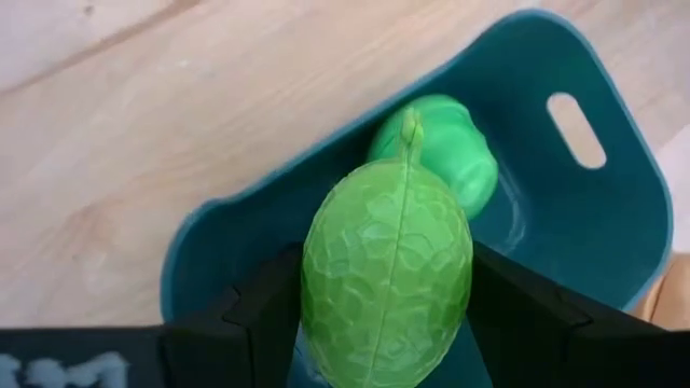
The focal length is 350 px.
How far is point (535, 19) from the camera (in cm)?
11.4
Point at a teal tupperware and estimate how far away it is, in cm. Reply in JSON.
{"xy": [574, 219], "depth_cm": 15.0}
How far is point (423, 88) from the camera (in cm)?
12.5
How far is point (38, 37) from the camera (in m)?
0.125
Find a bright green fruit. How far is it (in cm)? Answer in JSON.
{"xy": [386, 267], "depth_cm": 7.7}
